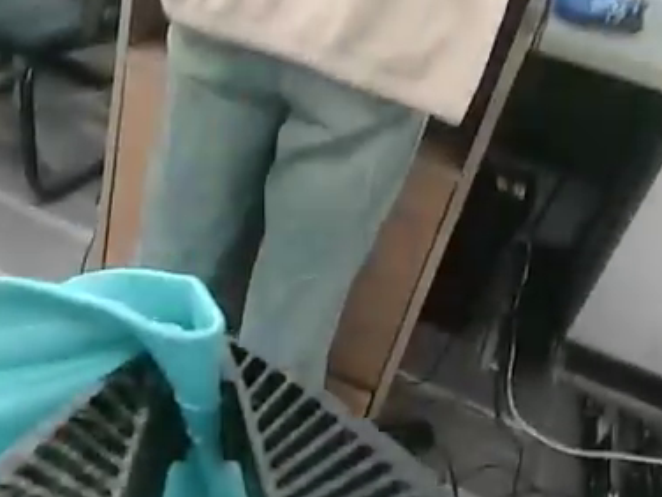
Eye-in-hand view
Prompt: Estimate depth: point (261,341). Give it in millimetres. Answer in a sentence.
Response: Looking through the camera, point (261,341) is about 1115 millimetres away.

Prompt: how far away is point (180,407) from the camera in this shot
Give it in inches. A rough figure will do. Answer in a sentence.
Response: The camera is separated from point (180,407) by 5 inches.

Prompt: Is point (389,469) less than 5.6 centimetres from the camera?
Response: No.

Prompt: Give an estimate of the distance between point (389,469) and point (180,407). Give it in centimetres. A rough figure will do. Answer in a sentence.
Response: The distance separating point (389,469) and point (180,407) is roughly 4 centimetres.

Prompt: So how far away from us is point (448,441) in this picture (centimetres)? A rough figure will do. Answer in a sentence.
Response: Point (448,441) has a depth from the camera of 166 centimetres.

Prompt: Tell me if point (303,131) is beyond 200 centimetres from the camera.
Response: No.

